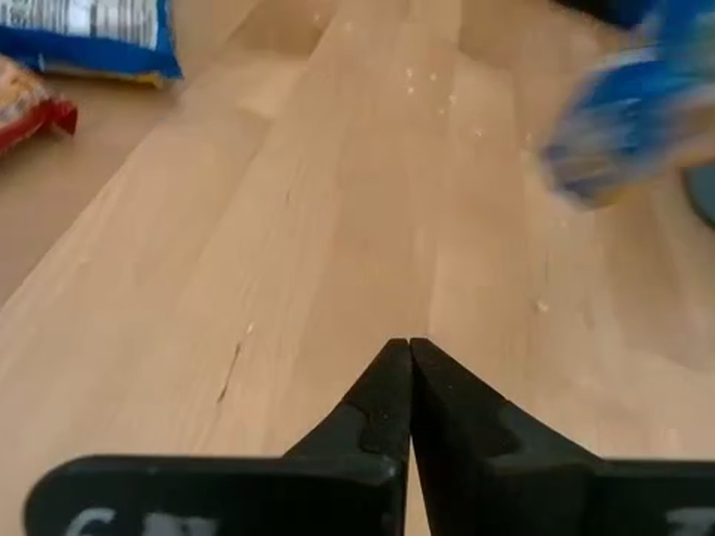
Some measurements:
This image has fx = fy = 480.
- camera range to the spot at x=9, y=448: 128 millimetres
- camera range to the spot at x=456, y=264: 221 millimetres
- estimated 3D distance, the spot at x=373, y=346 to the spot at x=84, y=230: 115 millimetres
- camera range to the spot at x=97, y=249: 174 millimetres
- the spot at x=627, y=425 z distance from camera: 191 millimetres
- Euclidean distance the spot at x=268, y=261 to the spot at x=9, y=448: 100 millimetres
